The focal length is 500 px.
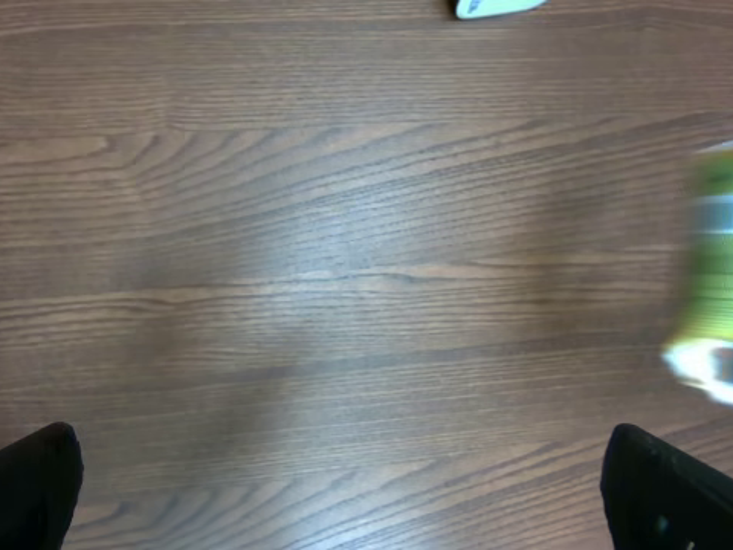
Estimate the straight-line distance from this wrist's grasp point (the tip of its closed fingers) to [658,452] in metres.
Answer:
0.055

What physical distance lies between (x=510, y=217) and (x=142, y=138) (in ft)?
1.026

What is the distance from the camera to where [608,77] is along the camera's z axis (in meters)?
0.465

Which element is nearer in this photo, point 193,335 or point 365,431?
point 193,335

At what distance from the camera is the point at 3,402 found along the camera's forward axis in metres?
0.353

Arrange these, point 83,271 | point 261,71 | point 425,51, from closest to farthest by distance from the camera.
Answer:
point 83,271
point 261,71
point 425,51

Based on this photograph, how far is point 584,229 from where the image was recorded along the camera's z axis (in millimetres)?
454

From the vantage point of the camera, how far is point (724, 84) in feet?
1.606

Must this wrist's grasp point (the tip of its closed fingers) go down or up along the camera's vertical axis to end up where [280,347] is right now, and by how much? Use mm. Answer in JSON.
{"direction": "down", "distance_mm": 24}

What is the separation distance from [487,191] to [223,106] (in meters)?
0.233

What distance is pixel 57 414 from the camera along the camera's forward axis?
36.0 centimetres

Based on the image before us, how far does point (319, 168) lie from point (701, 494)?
367mm

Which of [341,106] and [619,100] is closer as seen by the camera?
[341,106]

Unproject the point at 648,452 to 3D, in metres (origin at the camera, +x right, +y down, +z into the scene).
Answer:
(0.045, 0.028, 0.082)

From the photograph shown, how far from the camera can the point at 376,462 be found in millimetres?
409

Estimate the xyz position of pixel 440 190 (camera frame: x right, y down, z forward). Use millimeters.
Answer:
(62, -72, 428)

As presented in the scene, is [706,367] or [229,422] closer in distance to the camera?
[706,367]

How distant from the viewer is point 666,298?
18.45 inches

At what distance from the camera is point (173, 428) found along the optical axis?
0.377 m

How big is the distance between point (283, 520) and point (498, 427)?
0.195 metres

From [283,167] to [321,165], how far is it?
0.031 meters

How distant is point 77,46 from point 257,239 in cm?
20.6

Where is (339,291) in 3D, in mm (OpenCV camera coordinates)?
(-23, 13, 407)

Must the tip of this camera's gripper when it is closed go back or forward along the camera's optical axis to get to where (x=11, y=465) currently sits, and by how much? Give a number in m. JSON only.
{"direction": "back", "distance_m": 0.022}

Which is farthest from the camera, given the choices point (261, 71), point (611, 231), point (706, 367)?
point (611, 231)

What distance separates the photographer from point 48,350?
36.0cm

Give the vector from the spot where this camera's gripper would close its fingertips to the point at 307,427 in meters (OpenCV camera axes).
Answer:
(-0.041, 0.089, 0.304)
